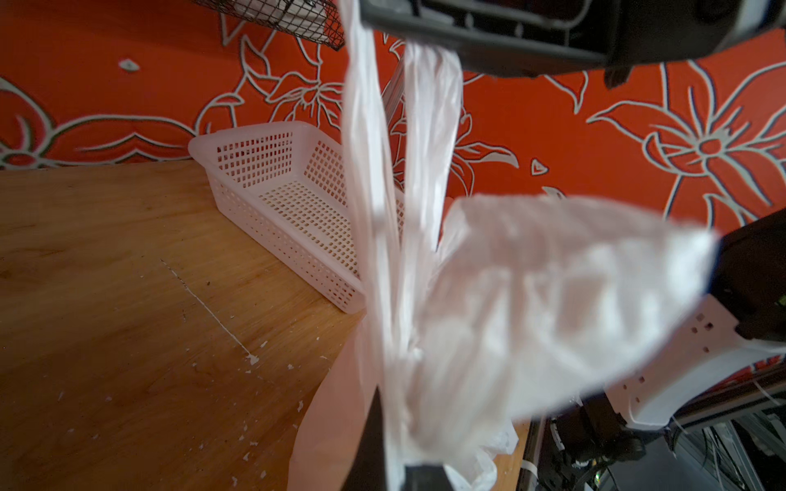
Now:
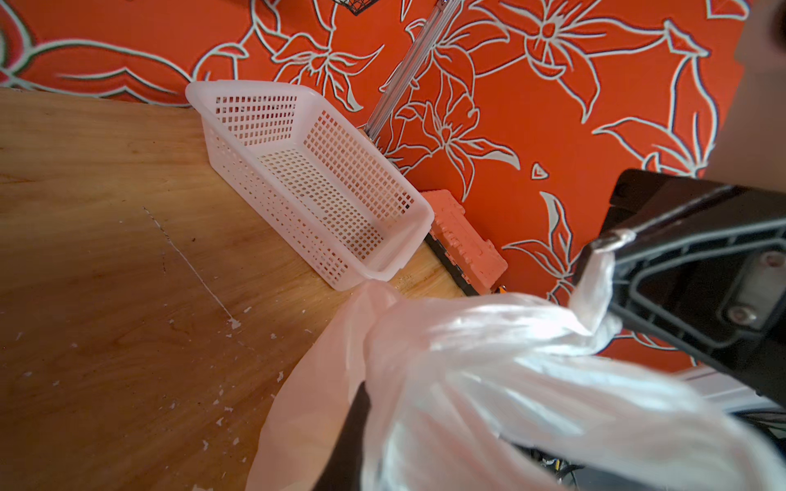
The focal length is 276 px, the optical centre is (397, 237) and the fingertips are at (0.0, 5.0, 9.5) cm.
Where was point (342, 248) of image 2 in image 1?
[346, 273]
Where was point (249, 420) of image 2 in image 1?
[274, 452]
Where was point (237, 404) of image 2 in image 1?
[261, 437]
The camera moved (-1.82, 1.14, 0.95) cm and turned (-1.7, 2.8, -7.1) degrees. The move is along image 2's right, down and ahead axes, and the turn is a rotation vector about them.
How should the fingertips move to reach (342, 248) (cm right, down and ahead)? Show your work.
Same point in image 1: (346, 273)
Lens distortion: small
Without the rotation = (346, 273) rotated by (1.7, -2.8, 7.1) degrees = (329, 258)
Shift in x = 329 - 342 = -13 px
Pixels from centre = 329 - 397 = -68 px
Depth = (focal length × move right - pixels from centre × move ahead) / shift = (276 × (-1.82) - (-68) × 0.95) / (-13) = (-502.32 - (-64.6)) / (-13) = -437.72 / (-13) = 33.7 cm
Right of the camera ≈ -6.8 cm
Down from the camera ≈ 1.2 cm
Offset = (right, down, depth) - fingertips = (-6.8, 1.2, 33.7) - (0.0, 5.0, 9.5) = (-6.8, -3.8, 24.2) cm
Would closing now pinch that exact spot? no
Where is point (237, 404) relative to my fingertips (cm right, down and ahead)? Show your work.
Same point in image 1: (261, 437)
Lens distortion: small, but non-square pixels can throw off triangulation
Estimated depth ≈ 27.1 cm
Right of the camera ≈ -15.8 cm
Down from the camera ≈ 15.4 cm
Offset = (right, down, depth) - fingertips = (-15.8, 15.4, 27.1) - (0.0, 5.0, 9.5) = (-15.8, 10.4, 17.6) cm
Would closing now pinch that exact spot? no
